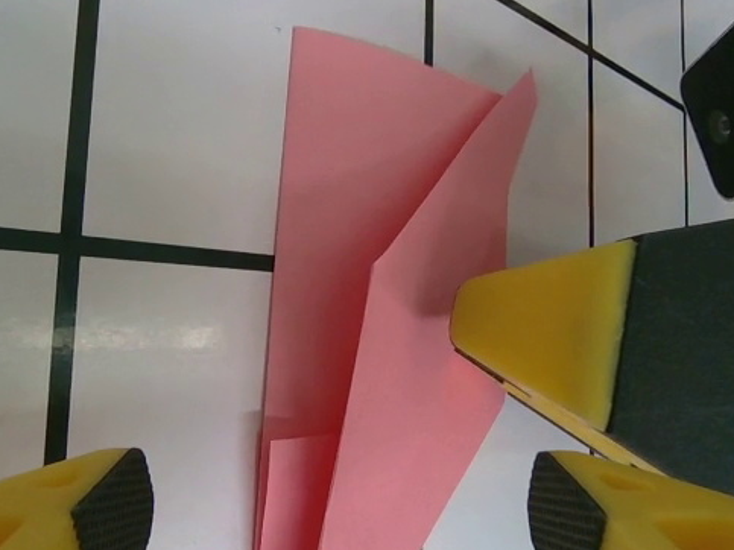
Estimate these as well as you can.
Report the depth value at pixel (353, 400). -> Looks like 6.2 inches.
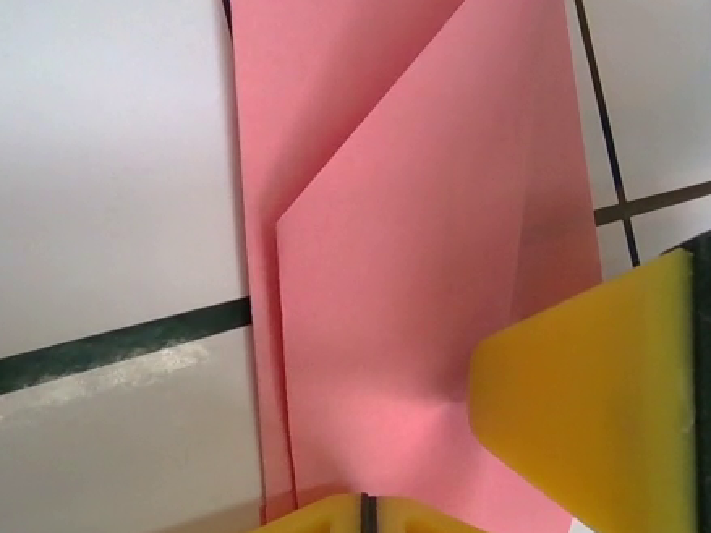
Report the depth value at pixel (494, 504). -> Looks like 4.5 inches.
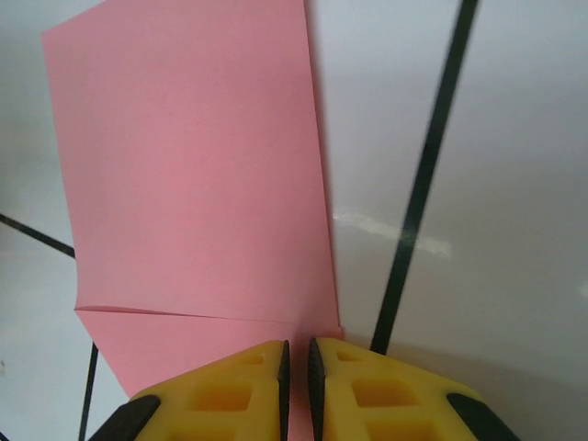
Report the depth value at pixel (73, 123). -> Looks like 5.4 inches.
